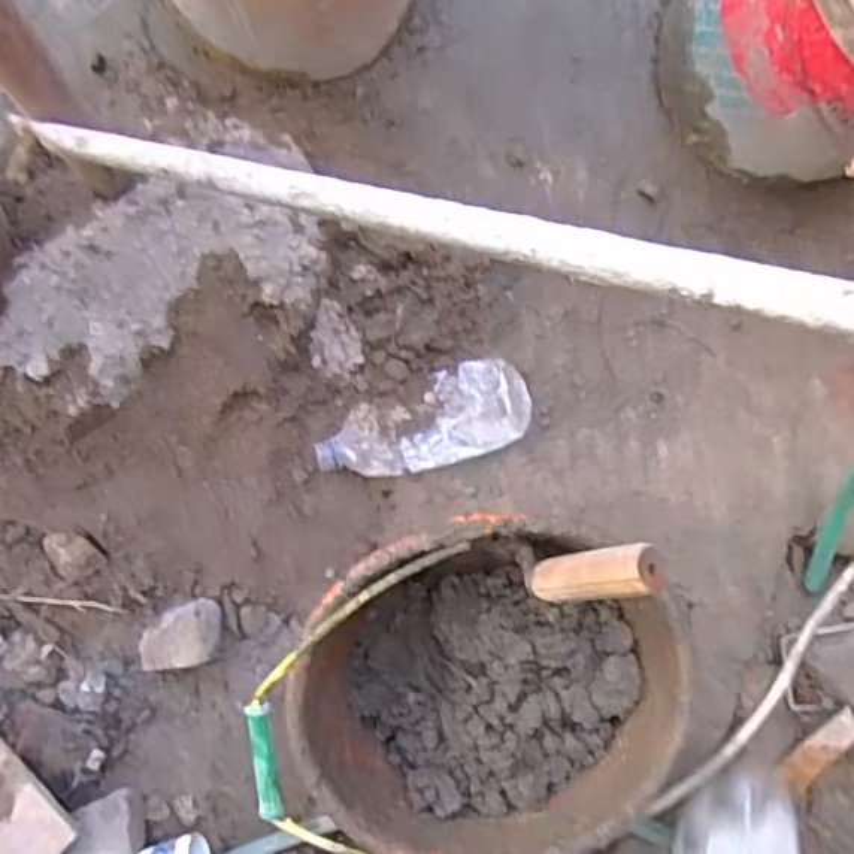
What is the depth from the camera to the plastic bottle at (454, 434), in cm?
85.5
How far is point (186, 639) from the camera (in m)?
0.821
